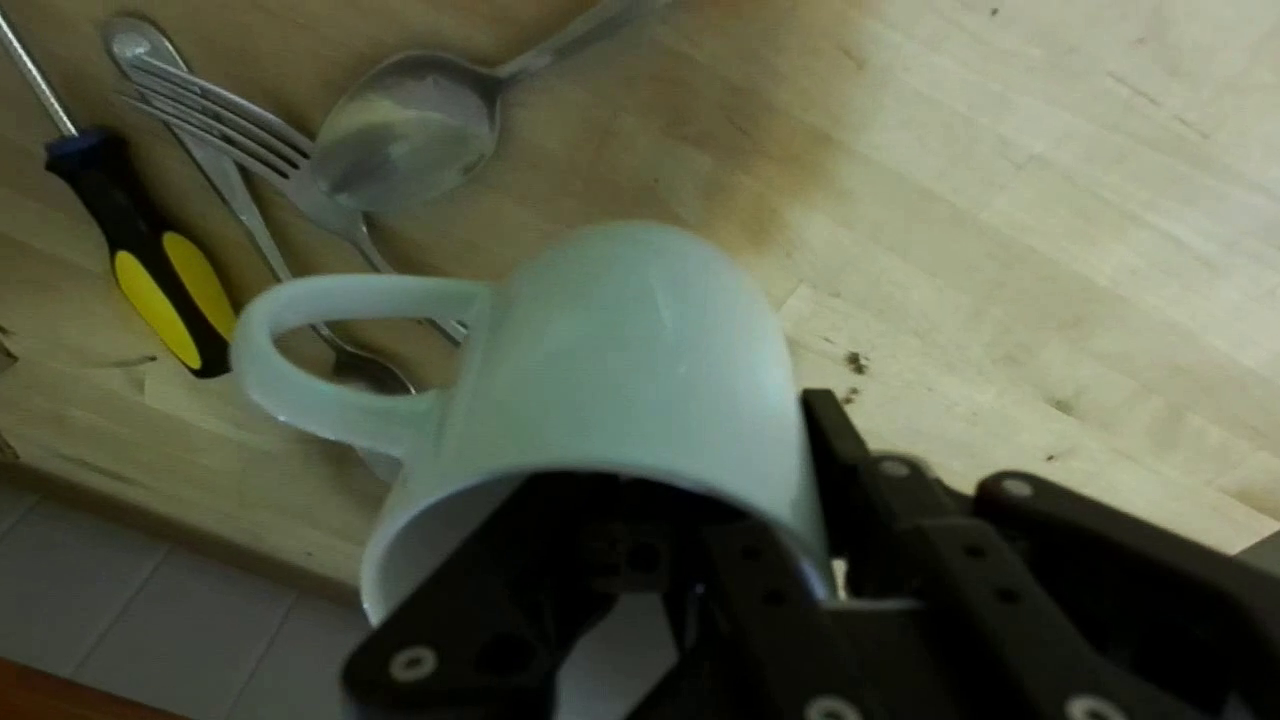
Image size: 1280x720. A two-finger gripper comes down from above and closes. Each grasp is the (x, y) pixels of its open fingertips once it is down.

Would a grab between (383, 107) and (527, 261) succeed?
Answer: No

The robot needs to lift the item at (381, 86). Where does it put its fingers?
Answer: [[339, 44], [488, 200]]

